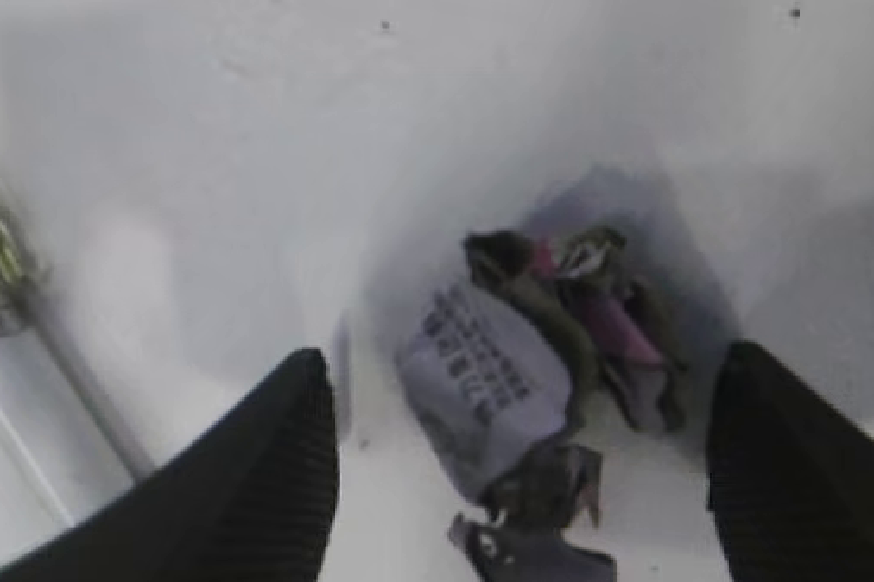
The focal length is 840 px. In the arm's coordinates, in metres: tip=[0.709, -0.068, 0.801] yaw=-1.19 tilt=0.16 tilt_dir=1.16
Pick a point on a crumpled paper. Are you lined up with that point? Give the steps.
Crumpled paper: at (525, 382)
Spot straight below the gripper: (518, 369)
Error right in the picture ~ 0.003 m
Error up in the picture ~ 0.011 m
Picture right, in the arm's axes = (cos(yaw), sin(yaw)) = (cos(-1.19), sin(-1.19)) = (0.372, -0.928)
Picture up, in the arm's axes = (-sin(yaw), cos(yaw)) = (0.928, 0.372)
Move = error right * picture right + error up * picture up = 0.003 * (0.372, -0.928) + 0.011 * (0.928, 0.372) = (0.011, 0.001) m
Goal = tip + move = (0.709, -0.068) + (0.011, 0.001) = (0.720, -0.067) m
Length of the move = sqrt(0.011**2 + 0.001**2) = 0.011 m
Lined up (within 0.02 m)? 0.011 < 0.02, so yes
